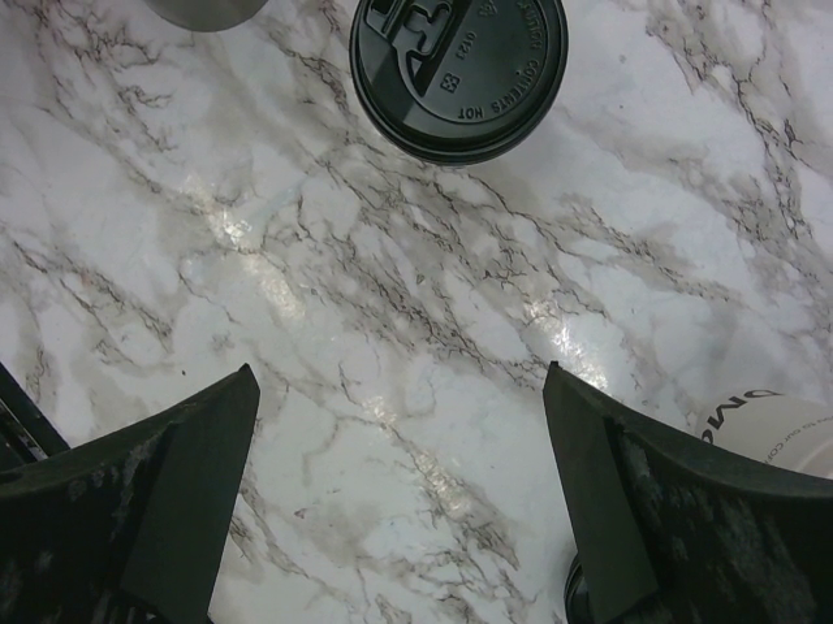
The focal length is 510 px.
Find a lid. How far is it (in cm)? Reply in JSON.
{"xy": [458, 77], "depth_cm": 20.2}
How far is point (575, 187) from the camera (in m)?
0.316
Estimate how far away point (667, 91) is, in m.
0.306
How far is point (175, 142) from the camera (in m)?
0.333
